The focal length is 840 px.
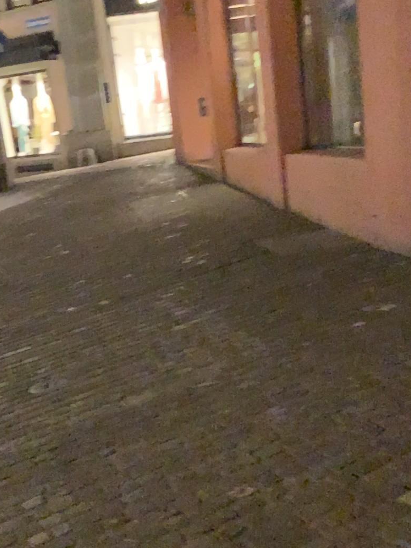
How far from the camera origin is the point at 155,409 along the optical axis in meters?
3.99

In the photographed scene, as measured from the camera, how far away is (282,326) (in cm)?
493

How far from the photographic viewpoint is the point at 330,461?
3.10 meters

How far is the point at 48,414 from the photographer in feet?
13.9

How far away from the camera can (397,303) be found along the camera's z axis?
495 centimetres

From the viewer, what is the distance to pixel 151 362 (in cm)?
475

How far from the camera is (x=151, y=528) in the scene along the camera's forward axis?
2.84 meters

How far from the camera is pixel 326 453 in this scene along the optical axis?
317 cm
